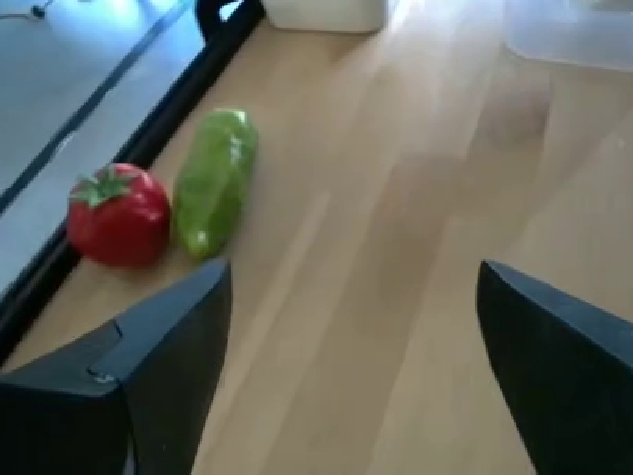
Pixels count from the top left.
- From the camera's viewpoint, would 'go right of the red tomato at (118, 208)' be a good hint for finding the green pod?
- Yes
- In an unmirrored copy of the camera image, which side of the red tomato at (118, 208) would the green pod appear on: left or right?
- Right
